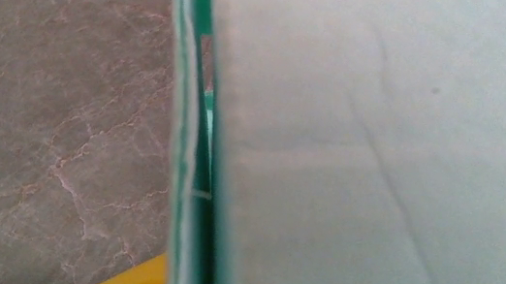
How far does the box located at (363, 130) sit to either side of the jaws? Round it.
The side-to-side move that centers the gripper on the box located at (363, 130) is 2 cm right.
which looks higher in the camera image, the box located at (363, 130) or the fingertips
In the camera image, the box located at (363, 130) appears higher than the fingertips.
